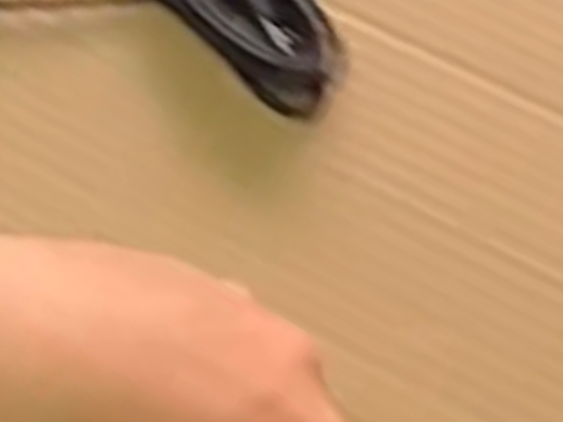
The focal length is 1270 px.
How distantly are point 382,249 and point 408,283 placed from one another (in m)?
0.013

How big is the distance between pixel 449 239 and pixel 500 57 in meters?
0.062

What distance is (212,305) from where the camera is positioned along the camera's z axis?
0.262 m

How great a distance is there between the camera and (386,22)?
1.334 feet

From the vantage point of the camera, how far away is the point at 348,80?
398 millimetres

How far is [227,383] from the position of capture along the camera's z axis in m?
0.246

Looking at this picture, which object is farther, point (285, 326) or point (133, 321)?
point (285, 326)

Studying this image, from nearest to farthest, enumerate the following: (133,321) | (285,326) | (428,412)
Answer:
(133,321) → (285,326) → (428,412)

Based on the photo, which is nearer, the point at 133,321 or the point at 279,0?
the point at 133,321

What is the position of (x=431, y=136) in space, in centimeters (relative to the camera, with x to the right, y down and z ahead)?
(4.6, -2.3, 39.9)

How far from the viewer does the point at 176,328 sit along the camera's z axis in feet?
0.803

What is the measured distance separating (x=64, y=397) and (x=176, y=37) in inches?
7.44

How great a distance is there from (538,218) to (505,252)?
1.5cm

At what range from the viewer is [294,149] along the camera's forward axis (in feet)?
1.279

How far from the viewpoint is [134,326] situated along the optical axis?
24.0 centimetres

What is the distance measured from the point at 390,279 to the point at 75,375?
17.1cm

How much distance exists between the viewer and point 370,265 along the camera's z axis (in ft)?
1.270

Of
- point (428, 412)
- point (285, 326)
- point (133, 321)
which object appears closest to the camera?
point (133, 321)

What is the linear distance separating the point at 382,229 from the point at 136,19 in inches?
3.98

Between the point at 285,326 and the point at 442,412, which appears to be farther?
the point at 442,412

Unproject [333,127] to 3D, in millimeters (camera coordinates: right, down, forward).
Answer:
(16, -25, 393)

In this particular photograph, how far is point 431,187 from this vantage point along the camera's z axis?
396mm

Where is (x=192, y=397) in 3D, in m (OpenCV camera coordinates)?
(-0.017, 0.036, 0.242)
